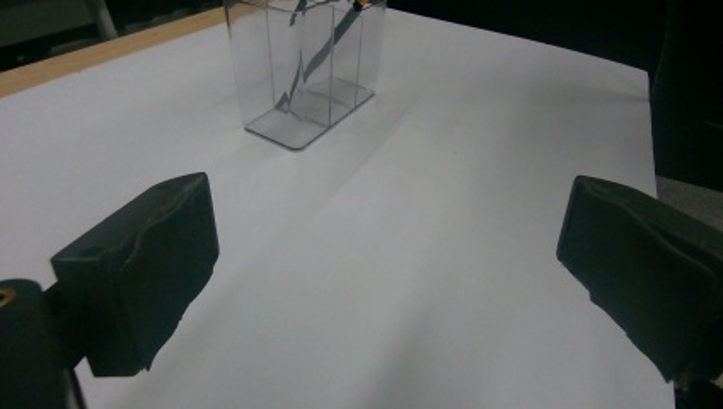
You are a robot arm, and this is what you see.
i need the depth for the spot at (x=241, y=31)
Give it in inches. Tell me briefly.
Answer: Approximately 9.6 inches.
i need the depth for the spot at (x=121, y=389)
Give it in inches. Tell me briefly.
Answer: Approximately 6.2 inches.
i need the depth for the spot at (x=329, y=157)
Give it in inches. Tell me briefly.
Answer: Approximately 11.3 inches.
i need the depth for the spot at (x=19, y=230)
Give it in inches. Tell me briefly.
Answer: Approximately 8.4 inches.
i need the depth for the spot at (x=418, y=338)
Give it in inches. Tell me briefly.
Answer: Approximately 7.2 inches.
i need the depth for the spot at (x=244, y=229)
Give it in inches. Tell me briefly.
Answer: Approximately 8.9 inches.
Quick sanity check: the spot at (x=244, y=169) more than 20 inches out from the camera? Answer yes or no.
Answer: no
